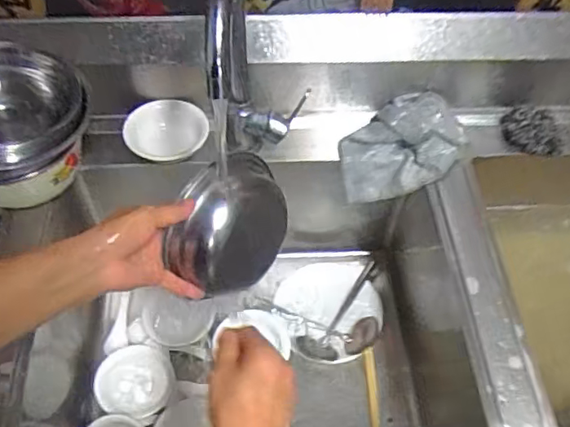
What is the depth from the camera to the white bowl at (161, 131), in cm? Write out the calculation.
Edge pixels: (121, 130), (210, 130)
Real size across the line of sight: about 12.3 cm
Size in the image = 210 - 121 = 89 px
Focal length: about 550 px
Distance = focal length * real size / size in the image = 550 * 12.3 / 89 = 76.0 cm
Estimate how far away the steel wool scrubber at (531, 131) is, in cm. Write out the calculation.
Edge pixels: (500, 131), (559, 131)
Real size across the line of sight: about 8.6 cm
Size in the image = 559 - 500 = 59 px
Distance = focal length * real size / size in the image = 550 * 8.6 / 59 = 80.2 cm
